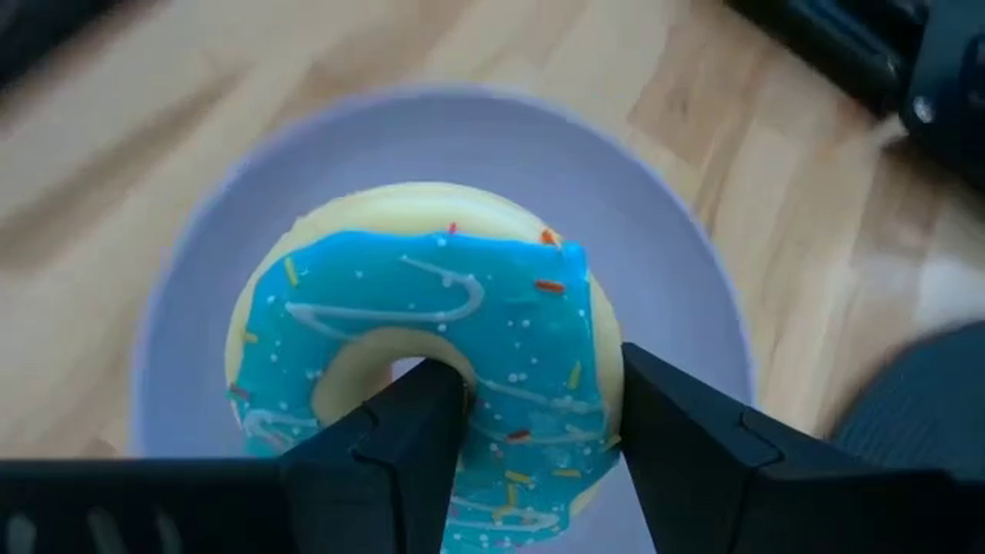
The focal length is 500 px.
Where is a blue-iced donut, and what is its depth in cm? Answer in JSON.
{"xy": [419, 270], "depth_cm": 8.1}
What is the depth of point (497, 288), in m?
0.08
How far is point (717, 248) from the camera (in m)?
0.22
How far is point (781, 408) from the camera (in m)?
0.20
